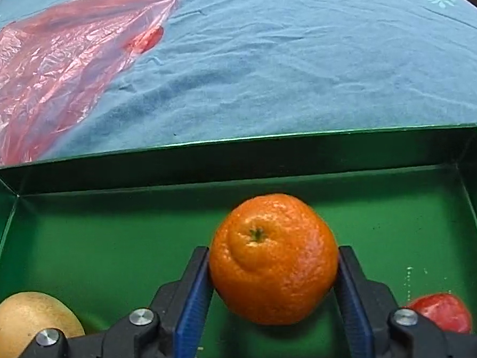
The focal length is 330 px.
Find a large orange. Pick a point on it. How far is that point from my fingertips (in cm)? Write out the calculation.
Where the fingertips would meet: pixel (274, 259), depth ≈ 12.9 cm
Large orange: pixel (275, 255), depth ≈ 9.4 cm
Forward = object depth - fingertip depth = 9.4 - 12.9 = -3.5 cm
Right of the fingertips ≈ 0.0 cm
Down from the fingertips ≈ -1.1 cm
Distance = sqrt(forward^2 + right^2 + down^2) = sqrt((-3.5)^2 + 0.0^2 + (-1.1)^2) = 3.7 cm
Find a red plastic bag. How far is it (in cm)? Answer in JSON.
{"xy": [5, 101], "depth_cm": 24.2}
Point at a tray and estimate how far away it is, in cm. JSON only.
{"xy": [91, 231], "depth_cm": 16.4}
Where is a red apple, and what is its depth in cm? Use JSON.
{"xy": [446, 310], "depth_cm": 9.8}
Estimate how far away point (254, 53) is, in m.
0.247
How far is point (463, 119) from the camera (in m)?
0.184
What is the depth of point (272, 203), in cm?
10.7
